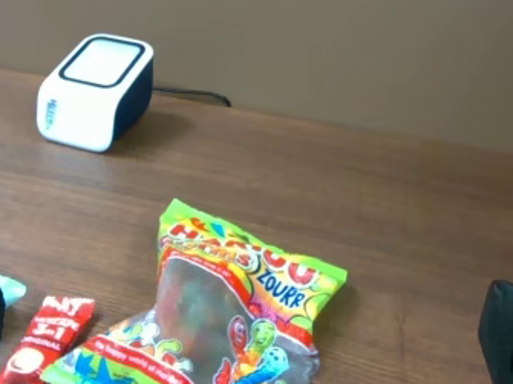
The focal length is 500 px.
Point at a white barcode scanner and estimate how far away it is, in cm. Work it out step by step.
Location: (95, 91)
Opposite edges: (46, 78), (147, 104)
Size in the image = sqrt((147 - 46)^2 + (104 - 78)^2) = 104 px
Actual size ≈ 10.9 cm
Distance from the camera = focal length * actual size / size in the image = 500 * 10.9 / 104 = 52.4 cm
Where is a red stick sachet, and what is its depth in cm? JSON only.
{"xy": [65, 314], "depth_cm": 30.6}
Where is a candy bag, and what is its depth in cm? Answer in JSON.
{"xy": [218, 344], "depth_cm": 27.4}
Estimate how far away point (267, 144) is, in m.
0.563
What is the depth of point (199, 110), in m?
0.627
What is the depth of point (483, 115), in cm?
59.7
